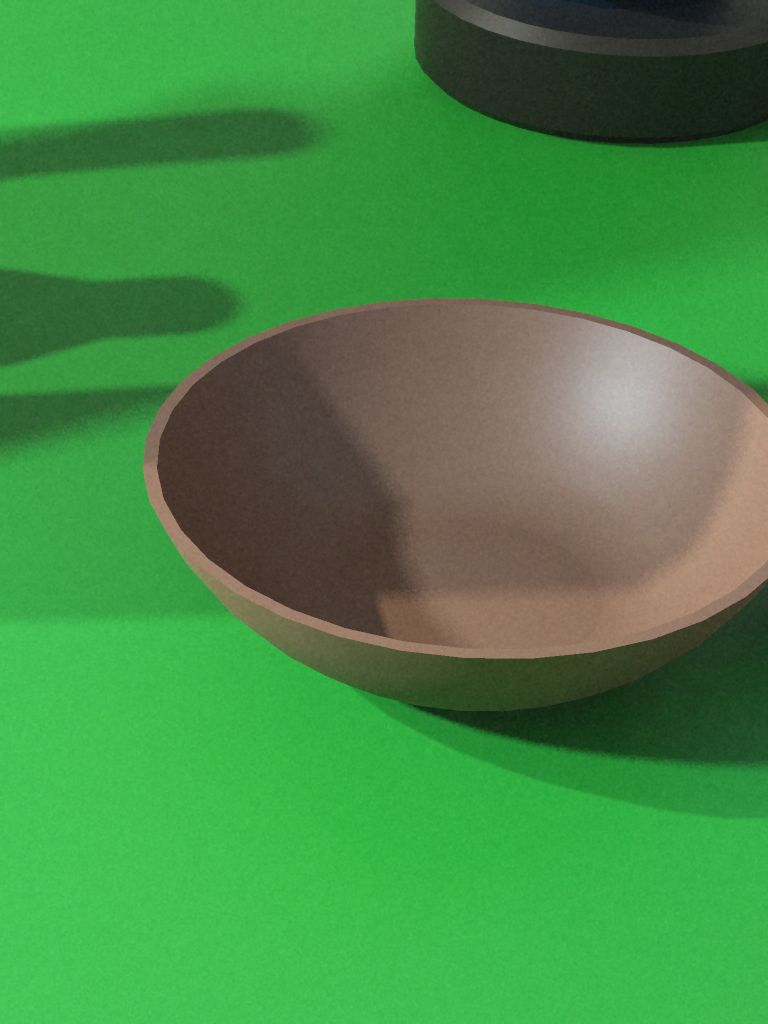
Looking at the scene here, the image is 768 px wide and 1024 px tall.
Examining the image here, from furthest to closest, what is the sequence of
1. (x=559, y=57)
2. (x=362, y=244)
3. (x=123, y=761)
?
(x=559, y=57)
(x=362, y=244)
(x=123, y=761)

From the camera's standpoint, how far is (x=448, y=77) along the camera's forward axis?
0.74m

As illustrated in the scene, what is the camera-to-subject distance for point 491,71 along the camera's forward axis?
72.3cm

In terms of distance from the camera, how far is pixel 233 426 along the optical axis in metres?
0.52

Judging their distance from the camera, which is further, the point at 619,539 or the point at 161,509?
the point at 619,539

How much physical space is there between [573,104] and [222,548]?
0.893ft

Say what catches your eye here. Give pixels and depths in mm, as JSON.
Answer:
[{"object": "bowl", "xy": [467, 497], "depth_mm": 543}]

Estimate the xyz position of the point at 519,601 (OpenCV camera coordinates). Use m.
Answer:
(0.030, 0.020, 0.510)

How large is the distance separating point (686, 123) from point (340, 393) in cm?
22.5

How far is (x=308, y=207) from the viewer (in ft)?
2.23

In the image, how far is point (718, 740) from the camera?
1.566ft

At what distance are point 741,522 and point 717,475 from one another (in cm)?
1.9

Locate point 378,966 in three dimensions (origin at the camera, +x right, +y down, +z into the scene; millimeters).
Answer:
(-1, 83, 420)

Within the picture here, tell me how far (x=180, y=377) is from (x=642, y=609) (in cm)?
15.2

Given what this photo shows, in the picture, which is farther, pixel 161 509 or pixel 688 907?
pixel 161 509

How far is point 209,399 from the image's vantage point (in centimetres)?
51.7

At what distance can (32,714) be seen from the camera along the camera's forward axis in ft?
1.57

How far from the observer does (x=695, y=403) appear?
527mm
